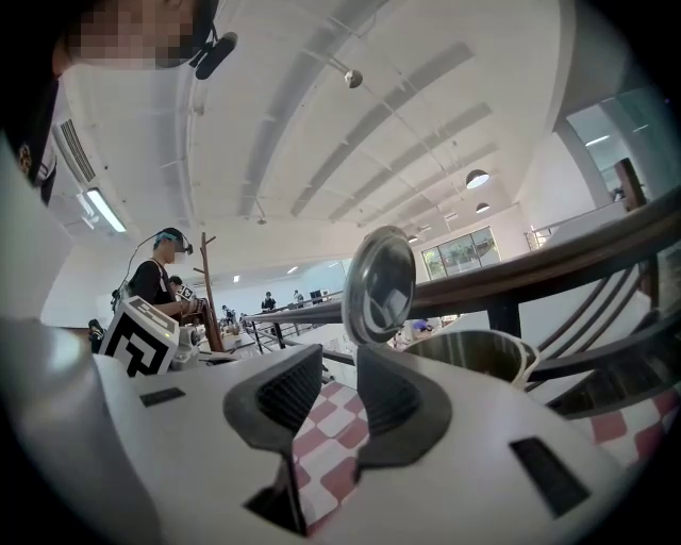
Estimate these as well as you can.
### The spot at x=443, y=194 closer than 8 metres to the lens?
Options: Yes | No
Yes

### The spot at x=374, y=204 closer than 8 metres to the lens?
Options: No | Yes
Yes

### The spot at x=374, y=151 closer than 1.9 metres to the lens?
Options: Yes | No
No

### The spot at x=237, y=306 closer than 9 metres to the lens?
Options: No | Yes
Yes

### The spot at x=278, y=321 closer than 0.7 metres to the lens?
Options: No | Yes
No

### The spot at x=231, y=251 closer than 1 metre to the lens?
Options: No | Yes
No

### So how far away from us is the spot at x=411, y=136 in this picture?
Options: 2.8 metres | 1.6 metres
2.8 metres

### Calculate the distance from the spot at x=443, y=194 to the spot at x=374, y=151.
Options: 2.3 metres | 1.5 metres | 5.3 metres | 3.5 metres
3.5 metres

